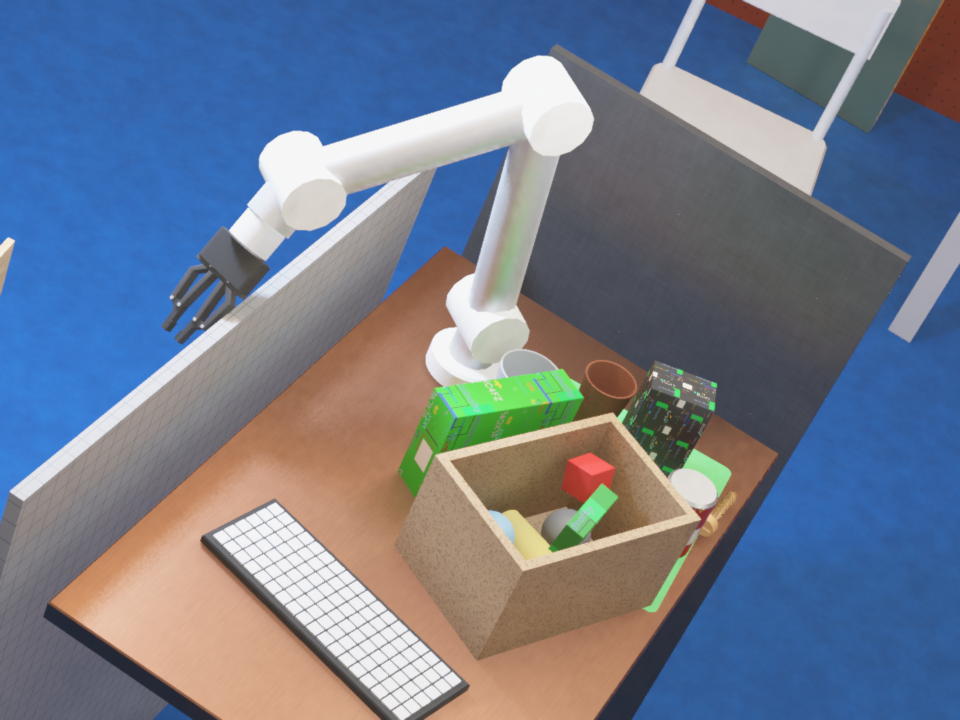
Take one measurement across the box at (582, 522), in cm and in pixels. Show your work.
True size ≈ 10.2 cm
Opposite edges: (559, 550), (610, 490)
Size in the image = sqrt((610 - 559)^2 + (550 - 490)^2) = 79 px
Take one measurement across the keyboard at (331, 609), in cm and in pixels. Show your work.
True size ≈ 35.7 cm
Opposite edges: (237, 517), (434, 711)
Size in the image = sqrt((434 - 237)^2 + (711 - 517)^2) = 276 px
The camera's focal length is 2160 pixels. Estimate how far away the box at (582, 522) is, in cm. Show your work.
Depth = focal length * true size / size in the image = 2160 * 10.2 / 79 = 278.9 cm
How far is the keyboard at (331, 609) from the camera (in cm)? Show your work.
Depth = focal length * true size / size in the image = 2160 * 35.7 / 276 = 279.4 cm
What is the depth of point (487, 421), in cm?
282.0
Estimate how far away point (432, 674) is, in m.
2.630
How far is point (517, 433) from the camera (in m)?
2.878
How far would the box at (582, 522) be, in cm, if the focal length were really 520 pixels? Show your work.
Depth = focal length * true size / size in the image = 520 * 10.2 / 79 = 67.1 cm
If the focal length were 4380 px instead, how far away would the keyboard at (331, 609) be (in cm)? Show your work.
Depth = focal length * true size / size in the image = 4380 * 35.7 / 276 = 566.5 cm
